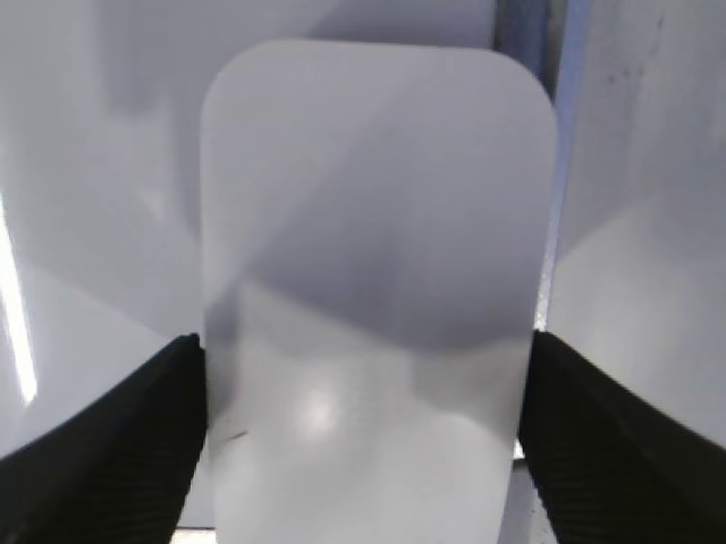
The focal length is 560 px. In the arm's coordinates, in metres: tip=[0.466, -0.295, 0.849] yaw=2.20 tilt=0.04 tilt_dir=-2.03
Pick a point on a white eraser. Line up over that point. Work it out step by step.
White eraser: at (374, 283)
Where the gripper would land: (360, 367)
Error right in the image: about 0.002 m
Error up in the image: about 0.027 m
Image right, in the arm's axes = (cos(yaw), sin(yaw)) = (cos(2.20), sin(2.20)) = (-0.589, 0.808)
Image up, in the arm's axes = (-sin(yaw), cos(yaw)) = (-0.808, -0.589)
Move = error right * image right + error up * image up = 0.002 * (-0.589, 0.808) + 0.027 * (-0.808, -0.589) = (-0.023, -0.014) m
Target = tip + move = (0.466, -0.295) + (-0.023, -0.014) = (0.443, -0.309) m
Distance to move = sqrt((-0.023)^2 + (-0.014)^2) = 0.027 m
Lined up before the move (within 0.02 m)? 0.027 >= 0.02, so no
